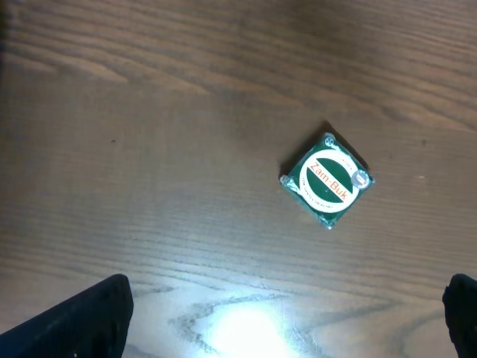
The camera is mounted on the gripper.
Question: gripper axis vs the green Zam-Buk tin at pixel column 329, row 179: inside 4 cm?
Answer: No

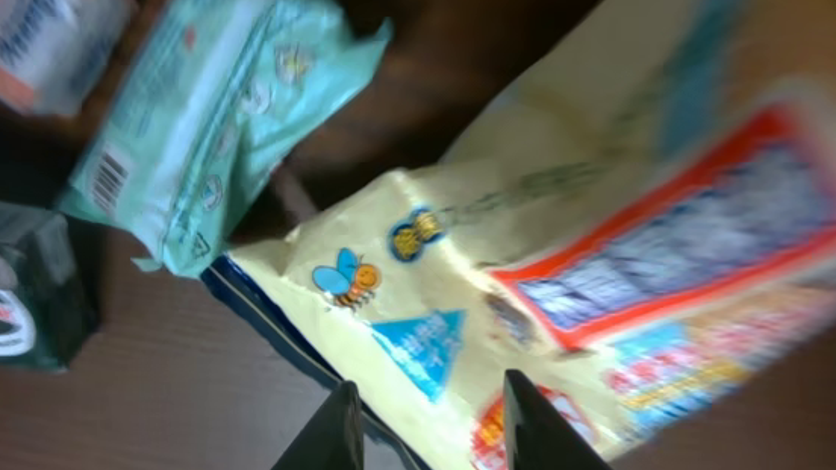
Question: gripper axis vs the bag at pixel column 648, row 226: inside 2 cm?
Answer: No

